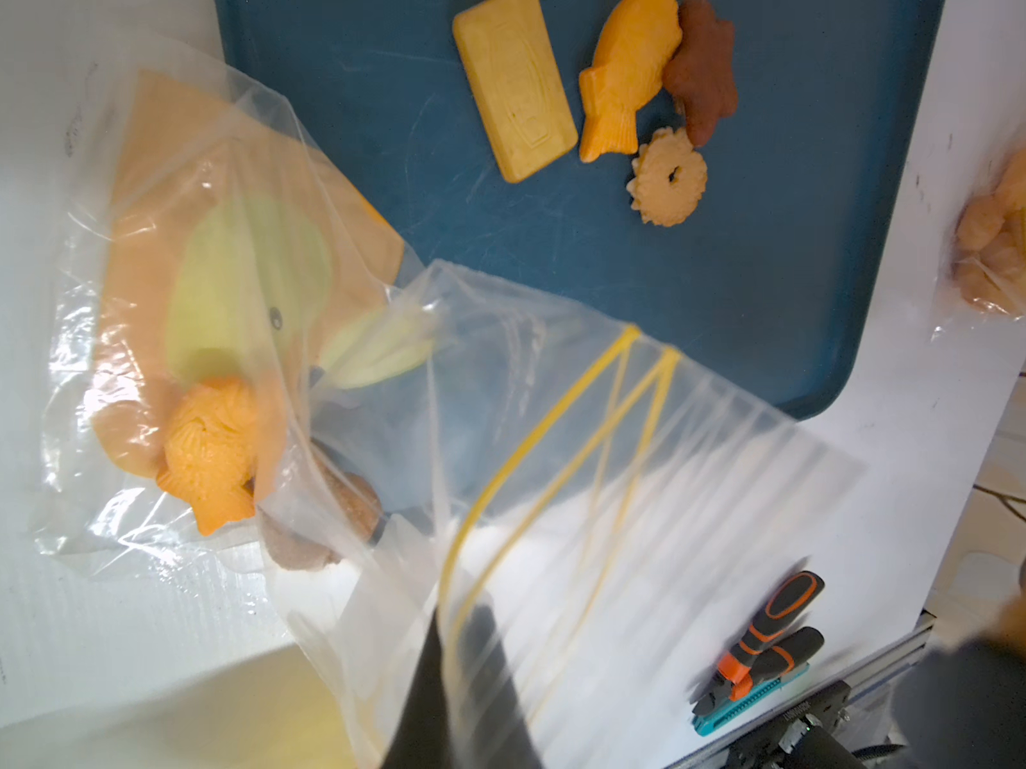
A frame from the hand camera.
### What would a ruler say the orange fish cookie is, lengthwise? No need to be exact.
About 58 millimeters.

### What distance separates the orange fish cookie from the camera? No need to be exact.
Depth: 153 millimeters.

